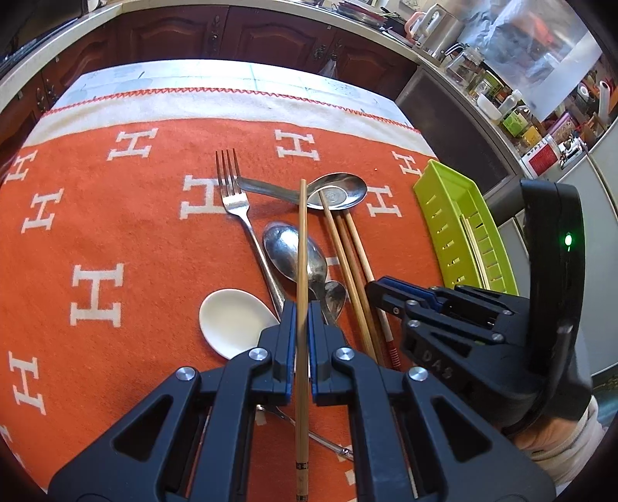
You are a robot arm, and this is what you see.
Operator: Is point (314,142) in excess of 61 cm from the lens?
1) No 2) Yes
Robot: 1
